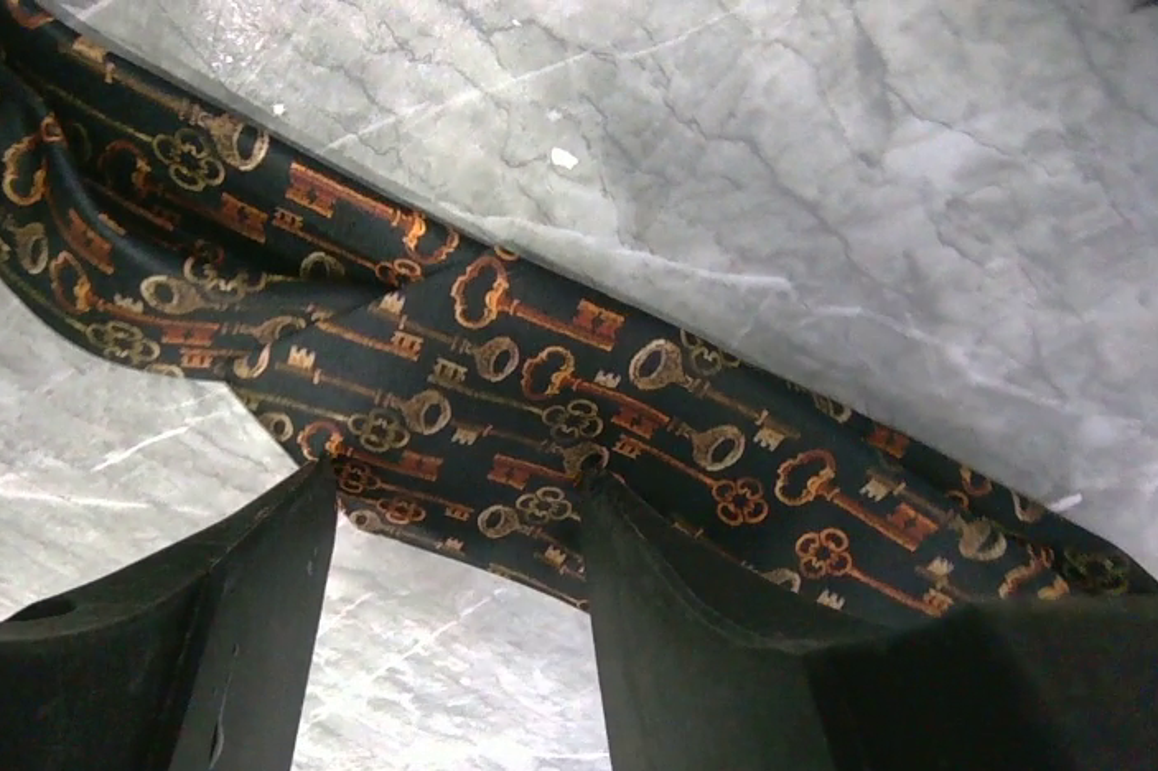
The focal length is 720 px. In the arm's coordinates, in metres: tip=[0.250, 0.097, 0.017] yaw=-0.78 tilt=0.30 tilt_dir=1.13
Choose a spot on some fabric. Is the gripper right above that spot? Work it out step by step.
Fabric: pixel (425, 361)
Spot straight below the gripper: (454, 475)
Offset right in the picture ≈ -0.005 m
Offset up in the picture ≈ 0.029 m
Picture right, in the arm's axes = (cos(yaw), sin(yaw)) = (cos(-0.78), sin(-0.78)) = (0.711, -0.703)
Picture up, in the arm's axes = (-sin(yaw), cos(yaw)) = (0.703, 0.711)
Move = offset right × picture right + offset up × picture up = -0.005 × (0.711, -0.703) + 0.029 × (0.703, 0.711) = (0.017, 0.024) m
Goal = tip + move = (0.250, 0.097) + (0.017, 0.024) = (0.267, 0.121) m
Distance to move = √(0.017² + 0.024²) = 0.029 m
Lined up (within 0.02 m)? 0.029 ≥ 0.02, so no
